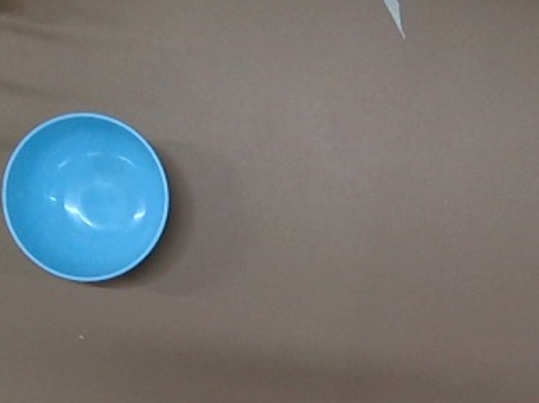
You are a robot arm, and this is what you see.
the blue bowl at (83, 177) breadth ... 13 centimeters
